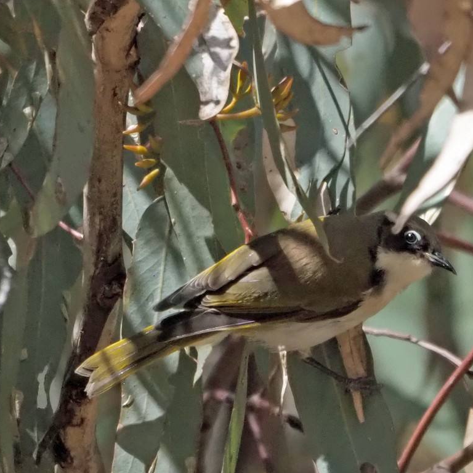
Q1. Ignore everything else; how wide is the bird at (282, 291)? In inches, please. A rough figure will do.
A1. 2 in

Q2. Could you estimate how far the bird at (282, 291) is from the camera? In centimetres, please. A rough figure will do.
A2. 47 cm

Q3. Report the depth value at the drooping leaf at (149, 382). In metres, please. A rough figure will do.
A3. 0.43 m

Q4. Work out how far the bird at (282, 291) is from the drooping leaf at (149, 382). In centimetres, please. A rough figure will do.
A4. 7 cm

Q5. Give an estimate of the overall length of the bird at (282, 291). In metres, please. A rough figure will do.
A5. 0.14 m

